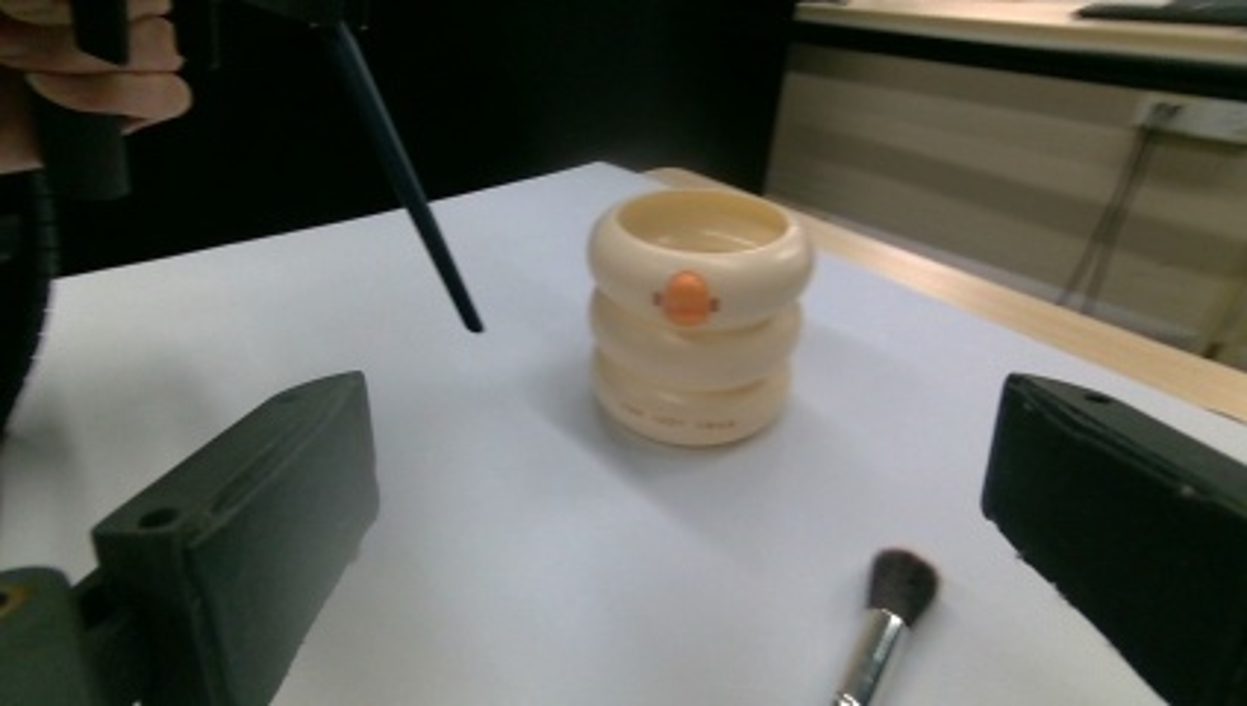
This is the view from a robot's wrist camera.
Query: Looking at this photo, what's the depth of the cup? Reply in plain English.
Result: The cup lies at roughly 253 millimeters from the camera.
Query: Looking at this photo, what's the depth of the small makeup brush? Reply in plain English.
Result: The small makeup brush lies at roughly 216 millimeters from the camera.
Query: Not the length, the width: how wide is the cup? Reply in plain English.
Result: The cup is roughly 97 millimeters across.
